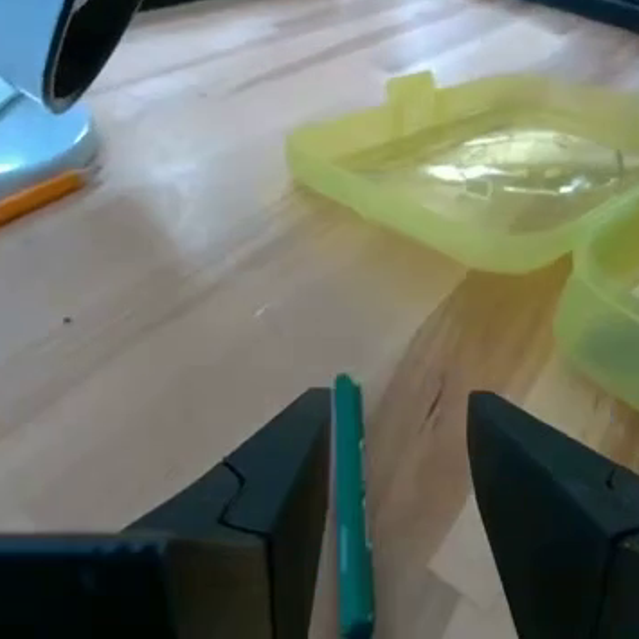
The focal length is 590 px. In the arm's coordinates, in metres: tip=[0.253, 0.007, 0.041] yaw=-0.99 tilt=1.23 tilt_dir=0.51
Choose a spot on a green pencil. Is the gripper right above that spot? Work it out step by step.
Green pencil: at (350, 513)
Where the gripper would land: (362, 552)
Error right in the image ≈ -0.003 m
Error up in the image ≈ 0.009 m
Image right, in the arm's axes = (cos(yaw), sin(yaw)) = (cos(-0.99), sin(-0.99)) = (0.549, -0.836)
Image up, in the arm's axes = (-sin(yaw), cos(yaw)) = (0.836, 0.549)
Move = error right × image right + error up × image up = -0.003 × (0.549, -0.836) + 0.009 × (0.836, 0.549) = (0.006, 0.007) m
Goal = tip + move = (0.253, 0.007) + (0.006, 0.007) = (0.259, 0.014) m
Distance to move = √(0.006² + 0.007²) = 0.009 m
Lined up (within 0.02 m)? 0.009 < 0.02, so yes
